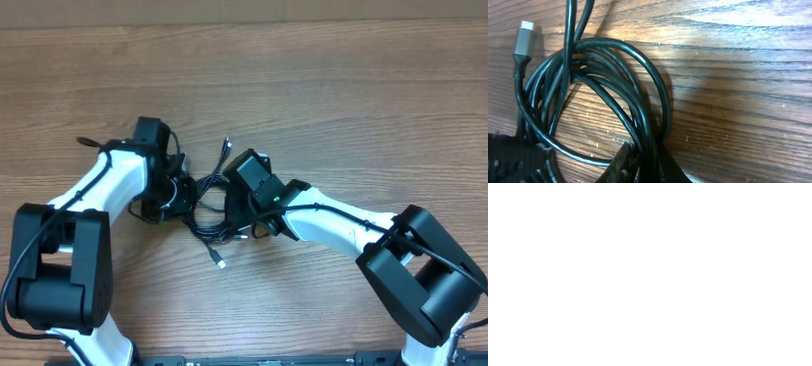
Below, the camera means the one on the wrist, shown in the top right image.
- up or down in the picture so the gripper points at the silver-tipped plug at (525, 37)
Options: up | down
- up
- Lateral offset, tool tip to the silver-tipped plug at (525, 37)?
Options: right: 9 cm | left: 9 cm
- left: 9 cm
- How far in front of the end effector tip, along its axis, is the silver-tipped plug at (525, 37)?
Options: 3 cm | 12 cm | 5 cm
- 5 cm
